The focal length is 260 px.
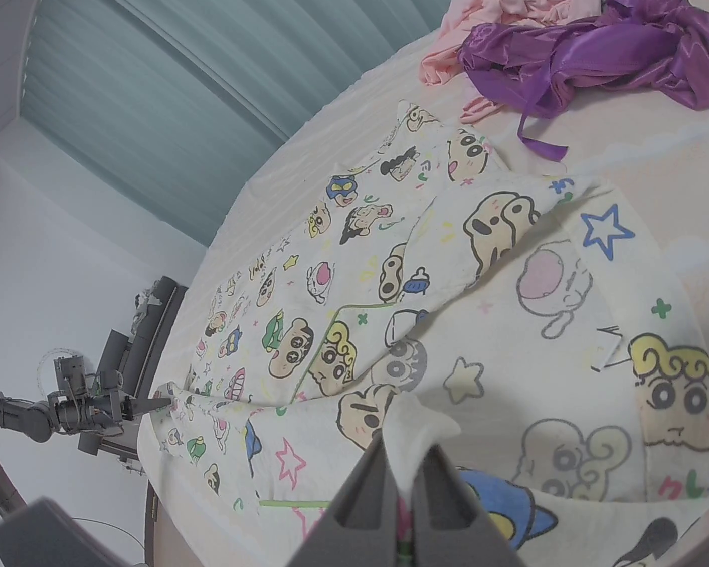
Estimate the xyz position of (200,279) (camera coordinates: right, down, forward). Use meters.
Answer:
(-0.549, -0.016, 0.875)

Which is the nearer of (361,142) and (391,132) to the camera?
(391,132)

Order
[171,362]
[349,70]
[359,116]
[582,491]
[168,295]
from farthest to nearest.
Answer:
[168,295] > [349,70] > [171,362] > [359,116] > [582,491]

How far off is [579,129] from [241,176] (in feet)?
6.642

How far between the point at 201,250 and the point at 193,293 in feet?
6.330

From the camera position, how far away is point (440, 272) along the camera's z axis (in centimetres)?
13.4

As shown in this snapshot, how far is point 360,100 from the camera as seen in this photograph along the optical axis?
0.609 metres

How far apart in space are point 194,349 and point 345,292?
469 mm

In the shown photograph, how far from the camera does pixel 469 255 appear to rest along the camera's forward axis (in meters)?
0.120

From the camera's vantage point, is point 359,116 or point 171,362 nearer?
point 359,116

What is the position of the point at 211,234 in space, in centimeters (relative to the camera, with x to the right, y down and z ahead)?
(-135.5, -46.4, 233.2)

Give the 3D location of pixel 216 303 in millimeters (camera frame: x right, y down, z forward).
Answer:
(-275, 36, 495)

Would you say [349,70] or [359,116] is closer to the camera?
[359,116]

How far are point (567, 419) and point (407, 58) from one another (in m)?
0.863

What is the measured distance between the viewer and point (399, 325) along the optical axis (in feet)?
0.463

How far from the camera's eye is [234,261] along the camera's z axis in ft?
1.917

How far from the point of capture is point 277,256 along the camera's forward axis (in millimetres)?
351

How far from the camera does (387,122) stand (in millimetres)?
366

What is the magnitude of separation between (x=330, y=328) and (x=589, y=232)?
0.161 m

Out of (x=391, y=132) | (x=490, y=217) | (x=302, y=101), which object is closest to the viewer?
(x=490, y=217)

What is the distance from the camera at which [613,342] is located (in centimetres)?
6.6

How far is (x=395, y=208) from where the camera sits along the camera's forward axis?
8.25 inches

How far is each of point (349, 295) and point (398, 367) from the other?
0.072 m
